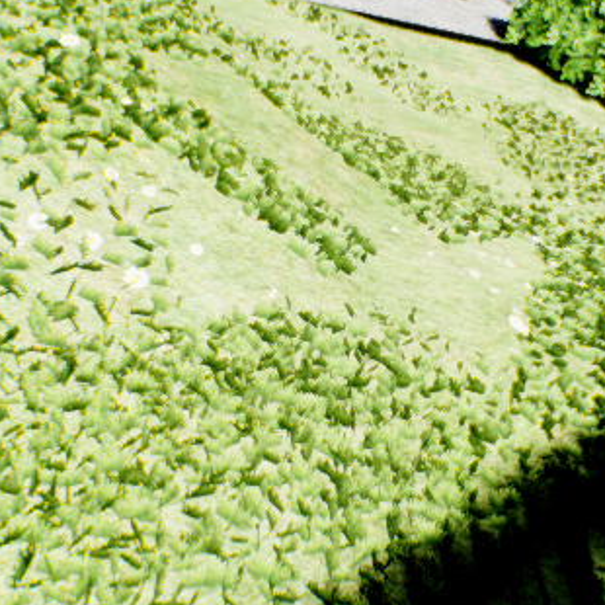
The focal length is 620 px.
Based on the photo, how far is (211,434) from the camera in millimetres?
2471

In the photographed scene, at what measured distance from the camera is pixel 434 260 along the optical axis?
4183mm

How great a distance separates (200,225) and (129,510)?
152cm

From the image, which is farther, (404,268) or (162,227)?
(404,268)

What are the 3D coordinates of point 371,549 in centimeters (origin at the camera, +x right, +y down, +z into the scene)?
(26, 88, 231)

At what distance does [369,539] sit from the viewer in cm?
237

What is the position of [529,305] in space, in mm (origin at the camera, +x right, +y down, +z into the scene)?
(1554, 11, 4134)

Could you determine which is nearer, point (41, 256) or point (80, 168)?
point (41, 256)

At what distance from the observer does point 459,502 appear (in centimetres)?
256

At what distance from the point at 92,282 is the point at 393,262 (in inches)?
75.2

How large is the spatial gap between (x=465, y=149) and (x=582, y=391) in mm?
3589

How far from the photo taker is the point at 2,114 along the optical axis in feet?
9.83

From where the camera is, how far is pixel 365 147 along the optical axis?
5.30 metres

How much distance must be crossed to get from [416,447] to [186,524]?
1072 millimetres

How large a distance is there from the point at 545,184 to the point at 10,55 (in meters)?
4.94

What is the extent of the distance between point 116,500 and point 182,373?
2.09 ft

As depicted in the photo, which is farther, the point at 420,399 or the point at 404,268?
the point at 404,268

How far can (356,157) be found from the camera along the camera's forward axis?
4.34 m

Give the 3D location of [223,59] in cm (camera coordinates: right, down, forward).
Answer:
(-55, -174, 437)

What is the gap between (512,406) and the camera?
321 centimetres

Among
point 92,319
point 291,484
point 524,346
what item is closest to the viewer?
point 291,484

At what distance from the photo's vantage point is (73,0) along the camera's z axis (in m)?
4.92

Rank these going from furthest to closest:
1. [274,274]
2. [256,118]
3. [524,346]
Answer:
[256,118] > [524,346] > [274,274]
